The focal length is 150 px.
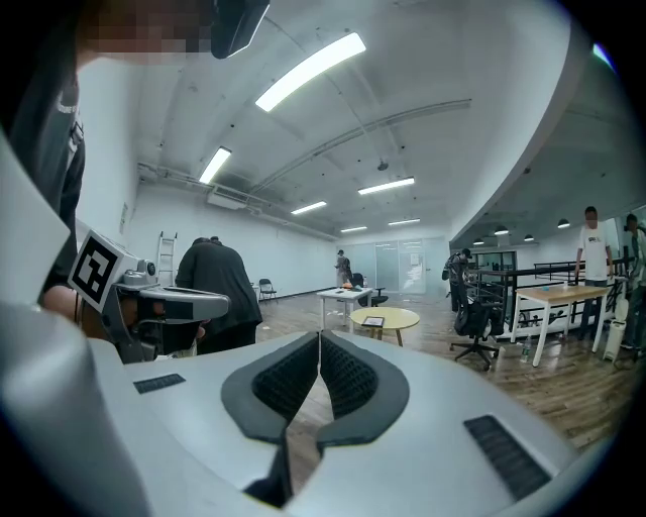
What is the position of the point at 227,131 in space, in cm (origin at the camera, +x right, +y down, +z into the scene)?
(-161.2, -215.9, 198.1)

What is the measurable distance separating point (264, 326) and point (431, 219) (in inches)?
281.05

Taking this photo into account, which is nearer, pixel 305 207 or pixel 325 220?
pixel 305 207

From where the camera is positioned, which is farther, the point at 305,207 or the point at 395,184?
the point at 305,207

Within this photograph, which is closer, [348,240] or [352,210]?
[352,210]

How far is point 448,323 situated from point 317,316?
285.7 centimetres

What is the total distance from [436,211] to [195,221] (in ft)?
28.29

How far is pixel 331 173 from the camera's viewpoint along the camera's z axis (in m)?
3.86

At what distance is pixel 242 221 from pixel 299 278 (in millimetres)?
3092

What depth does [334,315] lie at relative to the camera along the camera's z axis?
354.2 cm

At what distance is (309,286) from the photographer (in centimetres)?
667.5

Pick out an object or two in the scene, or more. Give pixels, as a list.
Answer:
- office chair [474, 332]

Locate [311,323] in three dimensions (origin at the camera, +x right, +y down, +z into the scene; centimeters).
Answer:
(-19.1, 141.2, 304.5)

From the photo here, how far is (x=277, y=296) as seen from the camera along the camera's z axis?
5368 millimetres

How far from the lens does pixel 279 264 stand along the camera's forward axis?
5546 millimetres

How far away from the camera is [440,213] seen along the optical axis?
17.713 ft

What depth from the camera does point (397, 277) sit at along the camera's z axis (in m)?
6.32

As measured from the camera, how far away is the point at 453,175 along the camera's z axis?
3.12 meters
